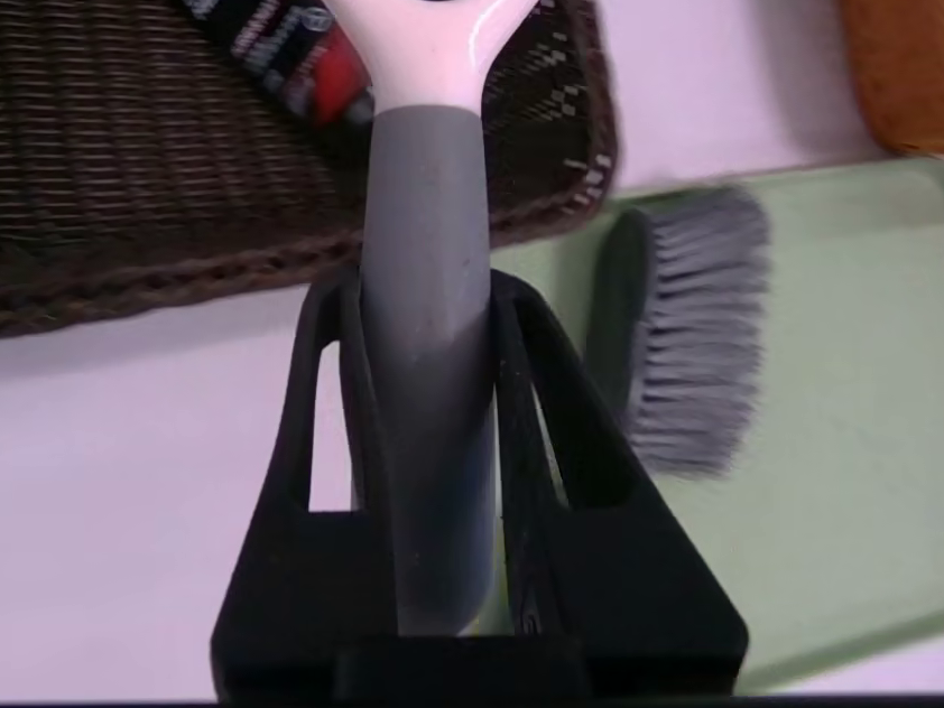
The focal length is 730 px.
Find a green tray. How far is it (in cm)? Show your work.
Location: (871, 530)
Edges: (774, 176), (890, 646)
Apparent size = √((890 − 774)² + (646 − 176)²) = 484 px
True size ≈ 26.9 cm
Depth = focal length × true size / apparent size = 730 × 26.9 / 484 = 40.6 cm
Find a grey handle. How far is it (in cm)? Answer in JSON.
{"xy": [428, 219], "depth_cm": 11.5}
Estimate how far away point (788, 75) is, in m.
0.435
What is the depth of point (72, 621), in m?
0.318
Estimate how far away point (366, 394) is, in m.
0.103
